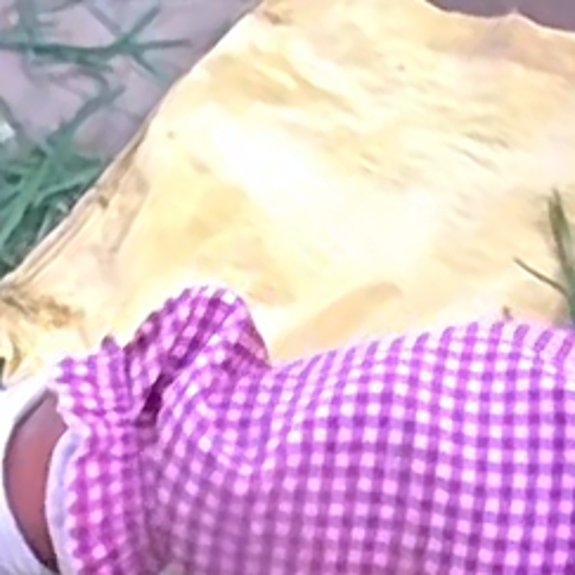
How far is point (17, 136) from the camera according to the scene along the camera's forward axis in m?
1.177

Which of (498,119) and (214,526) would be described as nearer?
(214,526)

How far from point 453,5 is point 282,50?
0.197 meters

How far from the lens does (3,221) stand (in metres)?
1.109

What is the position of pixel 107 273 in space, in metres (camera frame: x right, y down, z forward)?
(-0.139, -0.011, 1.052)

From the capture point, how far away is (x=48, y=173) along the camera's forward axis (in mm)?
1148

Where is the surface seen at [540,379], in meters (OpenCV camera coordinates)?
(0.066, 0.024, 0.352)

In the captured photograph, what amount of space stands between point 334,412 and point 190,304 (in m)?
0.055

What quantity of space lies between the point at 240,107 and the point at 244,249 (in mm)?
172

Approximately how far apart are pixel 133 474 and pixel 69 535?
0.022 m

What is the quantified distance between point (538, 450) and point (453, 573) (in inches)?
1.48

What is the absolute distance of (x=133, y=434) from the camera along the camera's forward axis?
0.356 meters

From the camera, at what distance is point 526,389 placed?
352 mm

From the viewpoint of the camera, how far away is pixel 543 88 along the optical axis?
3.916 feet

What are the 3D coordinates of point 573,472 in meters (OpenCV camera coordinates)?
(0.073, 0.047, 0.345)

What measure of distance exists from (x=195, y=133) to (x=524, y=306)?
1.067ft

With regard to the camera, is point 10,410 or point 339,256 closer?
point 10,410

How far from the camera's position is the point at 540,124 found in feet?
3.787

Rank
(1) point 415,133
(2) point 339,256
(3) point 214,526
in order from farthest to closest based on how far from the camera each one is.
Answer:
(1) point 415,133
(2) point 339,256
(3) point 214,526

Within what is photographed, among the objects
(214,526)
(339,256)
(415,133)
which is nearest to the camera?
(214,526)

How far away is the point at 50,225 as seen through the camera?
1.100 meters

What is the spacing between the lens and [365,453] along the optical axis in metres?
0.346
